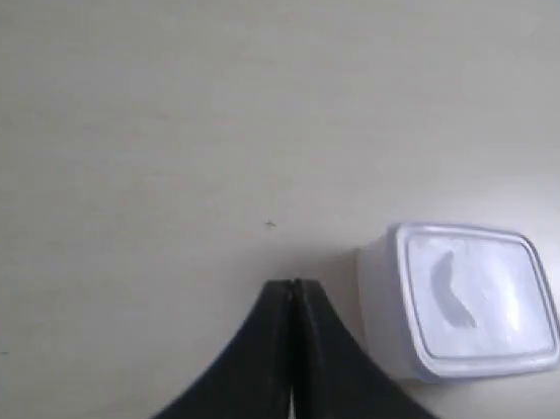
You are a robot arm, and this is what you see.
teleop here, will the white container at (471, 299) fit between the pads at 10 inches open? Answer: Yes.
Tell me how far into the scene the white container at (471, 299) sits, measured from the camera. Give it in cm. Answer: 41.4 centimetres from the camera.
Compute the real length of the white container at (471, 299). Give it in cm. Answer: around 17.9 centimetres
